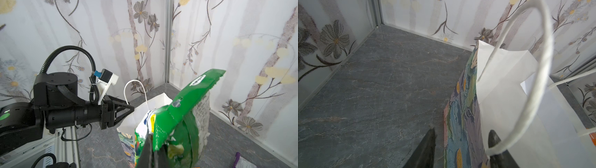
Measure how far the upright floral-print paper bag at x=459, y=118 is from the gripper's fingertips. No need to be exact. 77 mm
